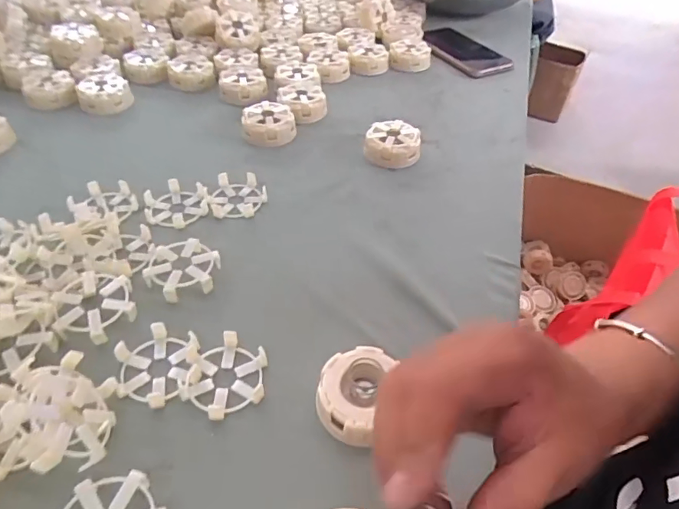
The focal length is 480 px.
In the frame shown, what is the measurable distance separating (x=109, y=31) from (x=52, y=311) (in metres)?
0.464

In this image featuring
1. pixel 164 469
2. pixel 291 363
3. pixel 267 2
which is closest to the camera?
pixel 164 469

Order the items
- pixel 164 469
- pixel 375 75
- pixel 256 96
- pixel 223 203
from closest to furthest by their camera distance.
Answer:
1. pixel 164 469
2. pixel 223 203
3. pixel 256 96
4. pixel 375 75

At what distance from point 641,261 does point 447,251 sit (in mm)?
459

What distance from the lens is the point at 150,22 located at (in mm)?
697

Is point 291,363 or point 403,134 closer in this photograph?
point 291,363

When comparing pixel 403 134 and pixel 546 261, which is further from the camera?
pixel 546 261

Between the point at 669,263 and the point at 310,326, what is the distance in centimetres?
61.6

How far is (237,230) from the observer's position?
17.50 inches

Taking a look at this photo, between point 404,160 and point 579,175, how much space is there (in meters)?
1.507

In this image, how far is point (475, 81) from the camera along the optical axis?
675mm

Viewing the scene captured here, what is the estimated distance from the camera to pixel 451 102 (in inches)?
25.18

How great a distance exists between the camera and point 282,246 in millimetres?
437

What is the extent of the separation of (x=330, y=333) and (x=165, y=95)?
404 millimetres

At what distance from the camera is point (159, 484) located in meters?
0.281

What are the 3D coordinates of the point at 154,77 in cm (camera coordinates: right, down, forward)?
(-23.8, -22.8, 61.8)

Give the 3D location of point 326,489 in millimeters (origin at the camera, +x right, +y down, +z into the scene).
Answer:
(-7, 138, 282)

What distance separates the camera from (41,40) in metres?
0.626

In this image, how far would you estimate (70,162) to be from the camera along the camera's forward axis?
527 millimetres

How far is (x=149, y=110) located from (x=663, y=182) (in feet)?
6.220

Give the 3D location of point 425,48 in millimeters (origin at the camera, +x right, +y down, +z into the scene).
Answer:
(124, -297, 693)

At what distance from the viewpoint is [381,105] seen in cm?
61.4

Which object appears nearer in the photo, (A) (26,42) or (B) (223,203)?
(B) (223,203)
